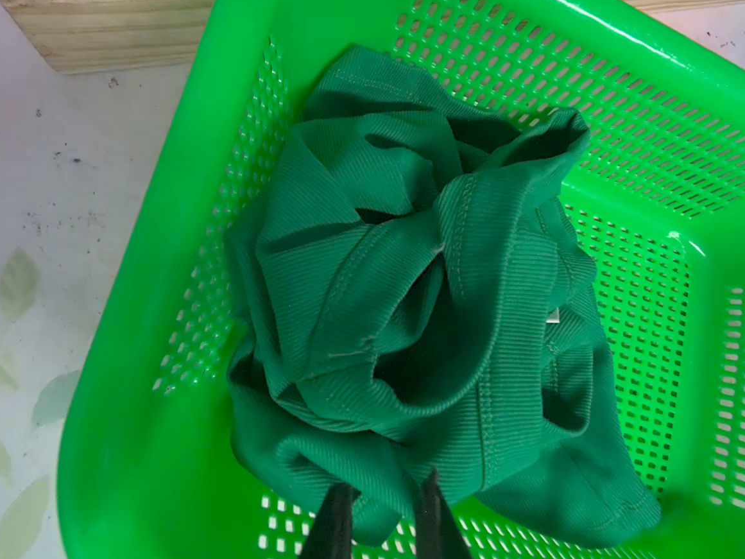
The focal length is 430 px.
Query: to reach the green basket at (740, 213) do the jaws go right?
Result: yes
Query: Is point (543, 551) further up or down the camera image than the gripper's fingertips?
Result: Point (543, 551) is further down in the camera image.
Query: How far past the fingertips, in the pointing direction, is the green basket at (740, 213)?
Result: It's 19.2 centimeters.
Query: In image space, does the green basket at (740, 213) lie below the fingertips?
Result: No.
